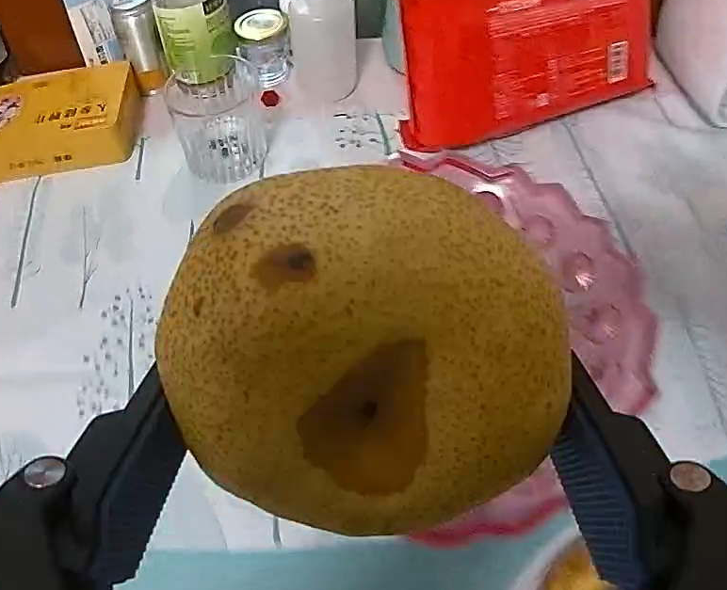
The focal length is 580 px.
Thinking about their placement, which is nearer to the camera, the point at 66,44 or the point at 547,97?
the point at 547,97

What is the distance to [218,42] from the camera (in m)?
0.500

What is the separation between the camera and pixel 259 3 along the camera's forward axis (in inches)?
21.53

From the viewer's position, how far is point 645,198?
48.8cm

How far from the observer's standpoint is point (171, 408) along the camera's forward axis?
0.296 ft

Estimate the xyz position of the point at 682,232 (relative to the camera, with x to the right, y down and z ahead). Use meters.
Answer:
(0.289, -0.048, 0.468)

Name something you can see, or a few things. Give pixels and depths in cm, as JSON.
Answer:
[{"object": "speckled yellow pear", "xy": [363, 353], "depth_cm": 7.9}]

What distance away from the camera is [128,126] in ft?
1.660

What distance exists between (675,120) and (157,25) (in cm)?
54.4

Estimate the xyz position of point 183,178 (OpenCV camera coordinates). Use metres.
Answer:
(-0.164, -0.103, 0.501)

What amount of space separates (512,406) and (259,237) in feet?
0.149

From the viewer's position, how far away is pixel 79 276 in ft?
1.462

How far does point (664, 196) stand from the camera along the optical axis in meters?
0.490

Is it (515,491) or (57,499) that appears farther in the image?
(515,491)

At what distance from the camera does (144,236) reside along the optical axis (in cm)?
46.7

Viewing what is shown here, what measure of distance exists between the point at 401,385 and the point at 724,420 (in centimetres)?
41.3

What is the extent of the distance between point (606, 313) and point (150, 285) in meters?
0.344

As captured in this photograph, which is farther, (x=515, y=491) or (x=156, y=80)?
(x=156, y=80)
